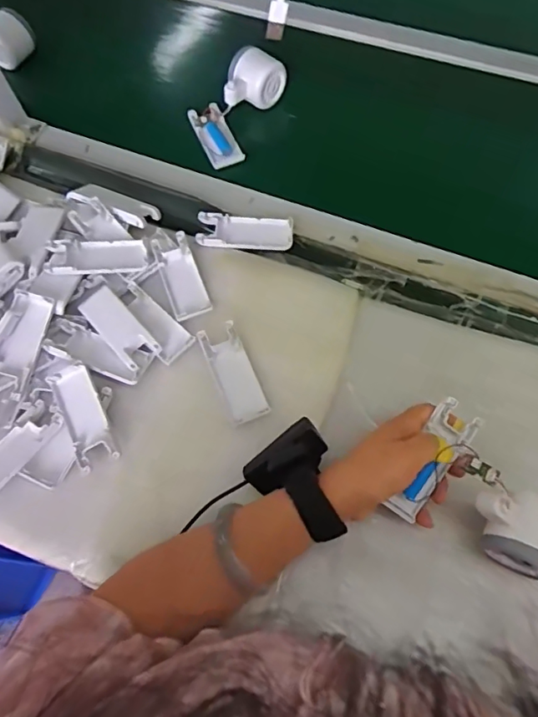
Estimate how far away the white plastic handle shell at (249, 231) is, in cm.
57.9
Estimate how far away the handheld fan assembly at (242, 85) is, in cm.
64.7
